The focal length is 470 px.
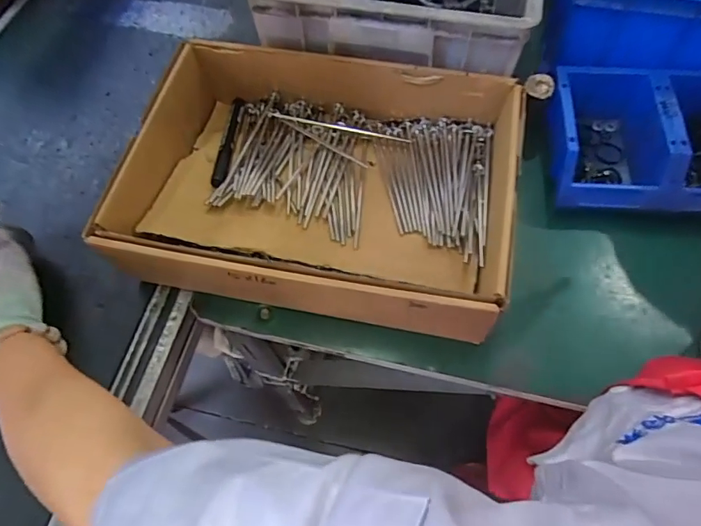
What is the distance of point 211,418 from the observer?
3.702 feet

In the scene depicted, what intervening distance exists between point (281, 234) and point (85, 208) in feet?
0.885

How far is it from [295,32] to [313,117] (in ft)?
0.300

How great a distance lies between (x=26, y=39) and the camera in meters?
0.709

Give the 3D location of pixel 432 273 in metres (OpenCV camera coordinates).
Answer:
(0.078, 0.010, 0.452)

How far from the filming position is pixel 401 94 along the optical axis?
0.520 meters

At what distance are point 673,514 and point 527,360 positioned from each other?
332mm

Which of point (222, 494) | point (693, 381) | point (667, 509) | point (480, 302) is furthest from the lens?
point (480, 302)

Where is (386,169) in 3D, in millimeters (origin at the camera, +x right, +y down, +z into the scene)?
(40, -103, 521)

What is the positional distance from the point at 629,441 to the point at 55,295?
579 mm

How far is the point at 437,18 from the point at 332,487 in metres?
0.434

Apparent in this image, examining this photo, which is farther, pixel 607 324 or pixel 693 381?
pixel 607 324

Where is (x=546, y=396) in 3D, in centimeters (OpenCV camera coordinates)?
(18.1, 12.3, 43.6)

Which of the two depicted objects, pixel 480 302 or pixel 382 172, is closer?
pixel 480 302

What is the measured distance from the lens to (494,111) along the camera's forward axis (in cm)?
51.7

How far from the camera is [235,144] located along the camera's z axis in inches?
21.16

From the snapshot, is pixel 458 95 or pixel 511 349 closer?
pixel 511 349

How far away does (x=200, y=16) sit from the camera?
70.5 centimetres

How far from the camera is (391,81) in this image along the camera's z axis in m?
0.509

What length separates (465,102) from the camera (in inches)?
20.23

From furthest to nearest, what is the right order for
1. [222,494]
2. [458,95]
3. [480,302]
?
[458,95] → [480,302] → [222,494]

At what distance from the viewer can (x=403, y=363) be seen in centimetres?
45.7

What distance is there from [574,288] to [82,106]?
650 millimetres
